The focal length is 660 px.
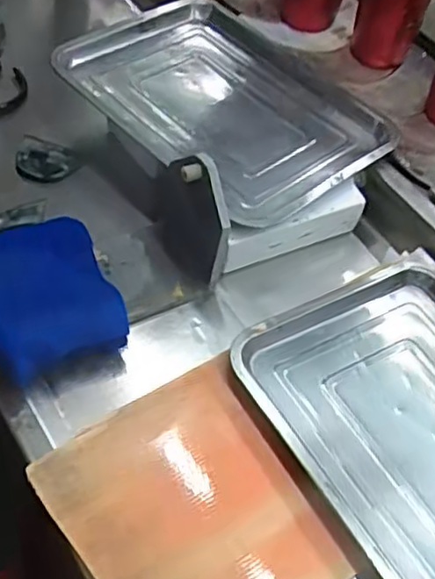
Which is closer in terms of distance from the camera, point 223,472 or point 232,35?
point 223,472

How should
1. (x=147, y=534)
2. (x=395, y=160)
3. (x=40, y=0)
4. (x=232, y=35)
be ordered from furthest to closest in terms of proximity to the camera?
(x=40, y=0)
(x=232, y=35)
(x=395, y=160)
(x=147, y=534)

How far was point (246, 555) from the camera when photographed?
0.498 meters

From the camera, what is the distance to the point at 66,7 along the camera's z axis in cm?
102.4

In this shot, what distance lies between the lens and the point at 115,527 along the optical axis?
19.68 inches

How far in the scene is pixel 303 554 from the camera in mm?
506

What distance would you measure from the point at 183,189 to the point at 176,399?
22.5 centimetres

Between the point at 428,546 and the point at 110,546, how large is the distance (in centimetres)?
25.4

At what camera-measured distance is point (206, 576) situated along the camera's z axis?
0.485 m

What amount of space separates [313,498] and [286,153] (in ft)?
1.247

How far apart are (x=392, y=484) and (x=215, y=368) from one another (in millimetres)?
181

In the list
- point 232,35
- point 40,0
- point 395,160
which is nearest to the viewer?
point 395,160

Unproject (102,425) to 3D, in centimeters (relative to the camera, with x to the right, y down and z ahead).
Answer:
(-9.9, 11.7, 55.8)

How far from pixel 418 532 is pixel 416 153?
17.68 inches

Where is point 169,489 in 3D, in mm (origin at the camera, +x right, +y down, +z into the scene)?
(-40, 164, 531)

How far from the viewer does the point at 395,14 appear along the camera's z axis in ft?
2.730

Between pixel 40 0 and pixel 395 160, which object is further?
pixel 40 0

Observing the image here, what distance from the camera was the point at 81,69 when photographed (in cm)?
77.7

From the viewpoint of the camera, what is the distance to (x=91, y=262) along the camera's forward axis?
0.619 metres

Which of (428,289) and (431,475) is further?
(428,289)

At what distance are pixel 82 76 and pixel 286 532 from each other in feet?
1.822

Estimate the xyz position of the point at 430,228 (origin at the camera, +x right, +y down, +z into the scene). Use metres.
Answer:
(0.227, -0.064, 0.725)

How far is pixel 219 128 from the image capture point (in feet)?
2.508
